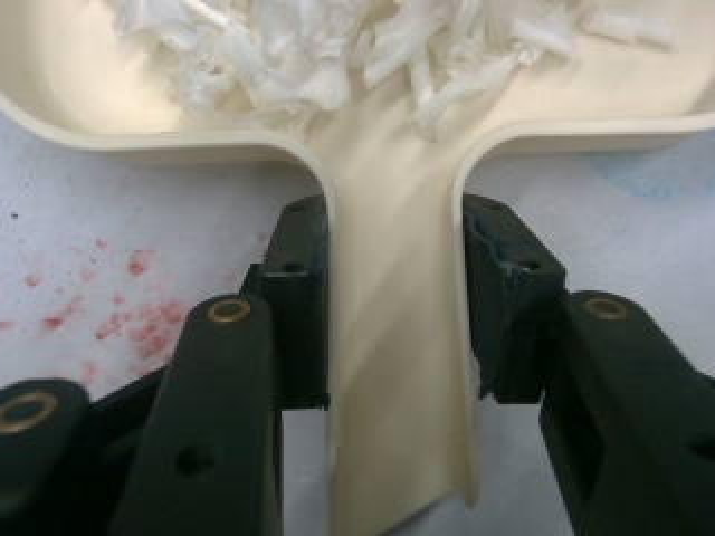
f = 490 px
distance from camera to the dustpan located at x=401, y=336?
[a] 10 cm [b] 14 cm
a
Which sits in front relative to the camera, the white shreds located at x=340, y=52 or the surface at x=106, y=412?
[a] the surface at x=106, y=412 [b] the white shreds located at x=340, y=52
a
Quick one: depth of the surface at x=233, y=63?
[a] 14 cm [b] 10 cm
b
